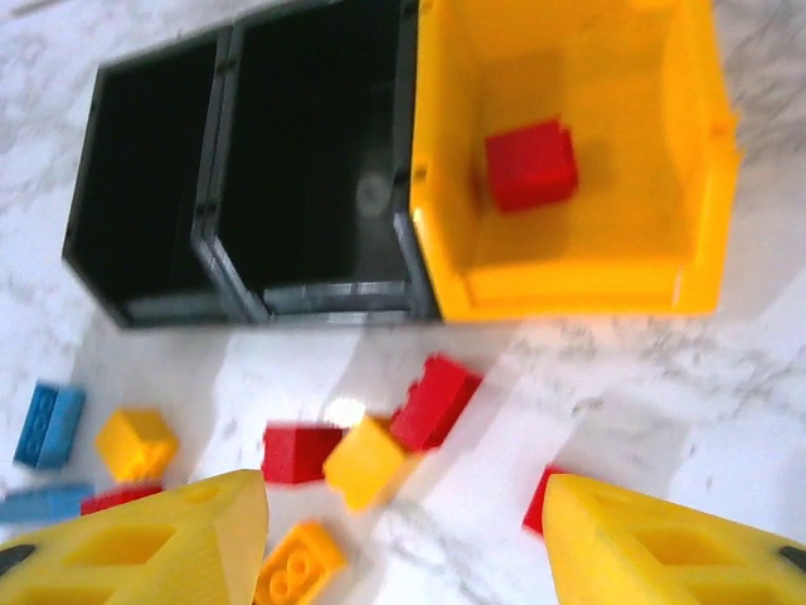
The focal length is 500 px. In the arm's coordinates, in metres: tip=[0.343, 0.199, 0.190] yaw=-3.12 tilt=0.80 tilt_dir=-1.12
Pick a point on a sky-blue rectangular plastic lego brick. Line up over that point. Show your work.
Sky-blue rectangular plastic lego brick: pixel (54, 503)
Where the gripper would land: (547, 467)
Gap right in the image ~ -0.331 m
Gap up in the image ~ -0.029 m
Image right, in the arm's axes = (cos(yaw), sin(yaw)) = (cos(-3.12), sin(-3.12)) = (-1.000, -0.022)
Image up, in the arm's axes = (-sin(yaw), cos(yaw)) = (0.022, -1.000)
Move = gap right * image right + gap up * image up = -0.331 * (-1.000, -0.022) + (-0.029) * (0.022, -1.000) = (0.330, 0.036) m
Target = tip + move = (0.343, 0.199) + (0.330, 0.036) = (0.673, 0.235) m
Length of the move = sqrt(0.330**2 + 0.036**2) = 0.332 m
Lined up already (within 0.02 m)? 0.332 >= 0.02, so no
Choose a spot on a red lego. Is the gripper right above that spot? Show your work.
Red lego: pixel (530, 160)
Where the gripper would land: (547, 467)
Gap right in the image ~ 0.010 m, ignoring height (the point only appears left of the landing spot because of the viewpoint)
Gap up in the image ~ 0.146 m
Image right, in the arm's axes = (cos(yaw), sin(yaw)) = (cos(-3.12), sin(-3.12)) = (-1.000, -0.022)
Image up, in the arm's axes = (-sin(yaw), cos(yaw)) = (0.022, -1.000)
Move = gap right * image right + gap up * image up = 0.010 * (-1.000, -0.022) + 0.146 * (0.022, -1.000) = (-0.007, -0.146) m
Target = tip + move = (0.343, 0.199) + (-0.007, -0.146) = (0.336, 0.053) m
Length of the move = sqrt((-0.007)**2 + (-0.146)**2) = 0.146 m
Lined up (within 0.02 m)? 0.146 >= 0.02, so no
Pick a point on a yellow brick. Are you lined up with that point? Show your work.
Yellow brick: pixel (135, 441)
Where the gripper would land: (547, 467)
Gap right in the image ~ -0.252 m
Gap up in the image ~ 0.012 m
Image right, in the arm's axes = (cos(yaw), sin(yaw)) = (cos(-3.12), sin(-3.12)) = (-1.000, -0.022)
Image up, in the arm's axes = (-sin(yaw), cos(yaw)) = (0.022, -1.000)
Move = gap right * image right + gap up * image up = -0.252 * (-1.000, -0.022) + 0.012 * (0.022, -1.000) = (0.252, -0.006) m
Target = tip + move = (0.343, 0.199) + (0.252, -0.006) = (0.595, 0.193) m
Length of the move = sqrt(0.252**2 + (-0.006)**2) = 0.252 m
Lined up (within 0.02 m)? 0.252 >= 0.02, so no
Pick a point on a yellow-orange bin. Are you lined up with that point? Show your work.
Yellow-orange bin: pixel (625, 69)
Where the gripper would land: (547, 467)
Gap right in the image ~ 0.060 m
Gap up in the image ~ 0.207 m
Image right, in the arm's axes = (cos(yaw), sin(yaw)) = (cos(-3.12), sin(-3.12)) = (-1.000, -0.022)
Image up, in the arm's axes = (-sin(yaw), cos(yaw)) = (0.022, -1.000)
Move = gap right * image right + gap up * image up = 0.060 * (-1.000, -0.022) + 0.207 * (0.022, -1.000) = (-0.055, -0.208) m
Target = tip + move = (0.343, 0.199) + (-0.055, -0.208) = (0.288, -0.009) m
Length of the move = sqrt((-0.055)**2 + (-0.208)**2) = 0.215 m
Lined up (within 0.02 m)? 0.215 >= 0.02, so no
